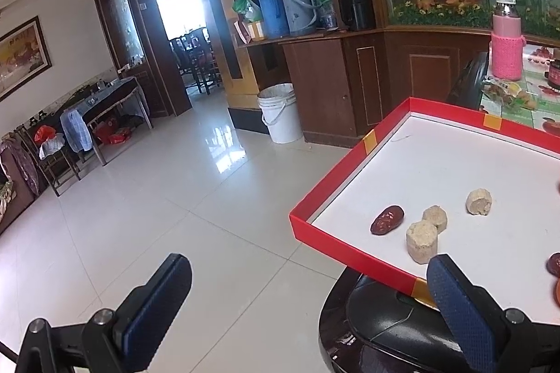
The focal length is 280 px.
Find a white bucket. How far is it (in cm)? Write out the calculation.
Location: (277, 102)
Endpoints: (262, 119), (297, 110)
Size in the image = √((297 - 262)² + (119 - 110)²) = 36 px
True size ≈ 26.1 cm
Distance = focal length · true size / size in the image = 280 · 26.1 / 36 = 203.0 cm
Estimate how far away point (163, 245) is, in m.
1.37
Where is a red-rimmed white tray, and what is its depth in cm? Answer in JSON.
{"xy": [427, 154], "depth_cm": 30.2}
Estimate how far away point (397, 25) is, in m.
1.32
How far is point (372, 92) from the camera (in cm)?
156.8
